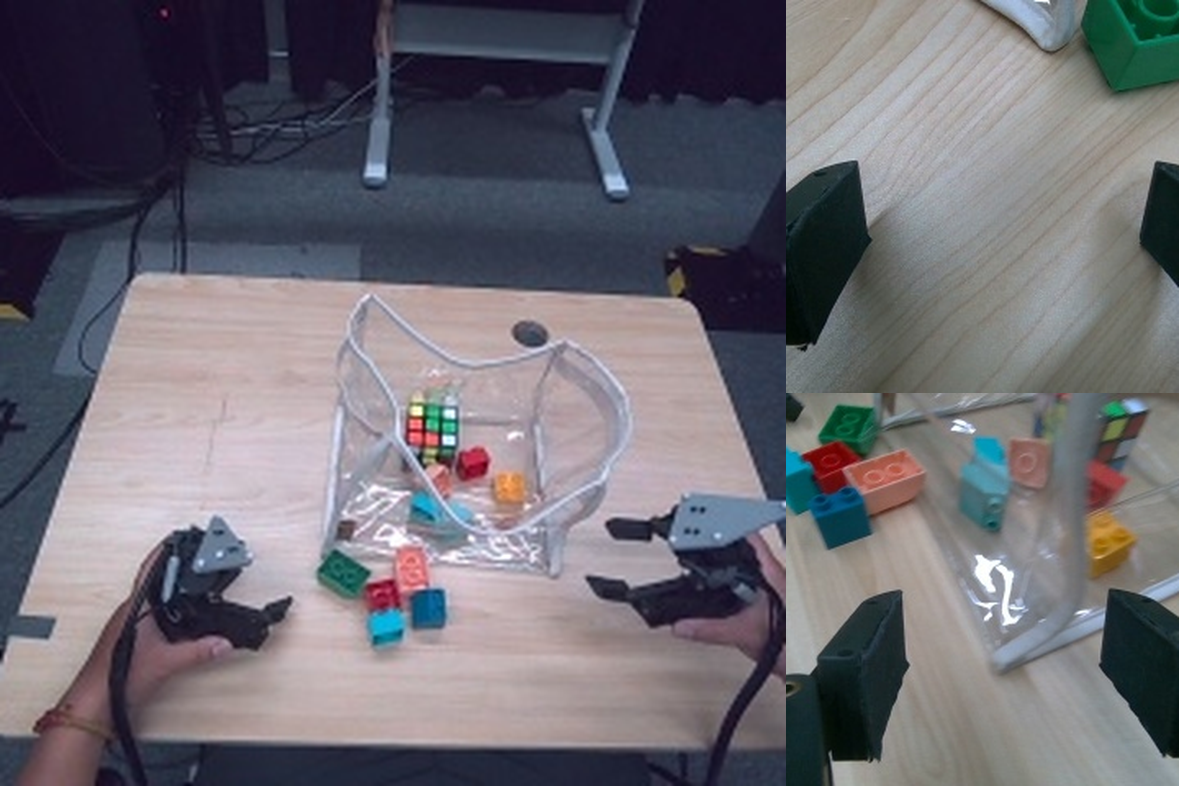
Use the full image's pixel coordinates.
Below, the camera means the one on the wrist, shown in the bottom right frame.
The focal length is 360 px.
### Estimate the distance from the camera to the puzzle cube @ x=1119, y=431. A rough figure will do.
25 cm, roughly.

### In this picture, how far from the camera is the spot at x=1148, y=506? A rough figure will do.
28 cm, roughly.

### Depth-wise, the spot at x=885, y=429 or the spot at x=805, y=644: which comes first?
Should be the spot at x=805, y=644.

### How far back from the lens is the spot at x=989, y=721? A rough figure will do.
The spot at x=989, y=721 sits about 18 cm away.

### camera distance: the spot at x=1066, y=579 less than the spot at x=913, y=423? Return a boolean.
true

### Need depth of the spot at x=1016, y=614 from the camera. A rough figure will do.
The spot at x=1016, y=614 sits about 21 cm away.

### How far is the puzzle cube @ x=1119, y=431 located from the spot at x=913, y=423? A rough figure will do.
Roughly 18 cm in a straight line.

